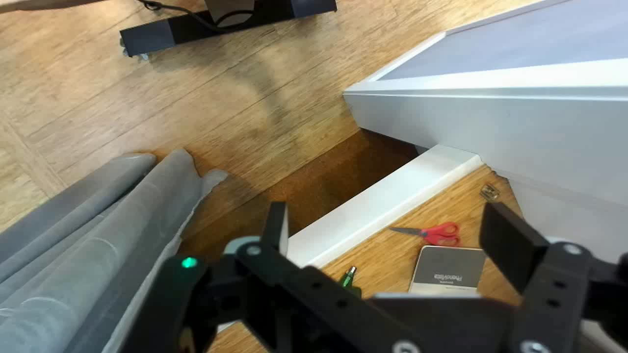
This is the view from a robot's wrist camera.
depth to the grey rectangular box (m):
0.624
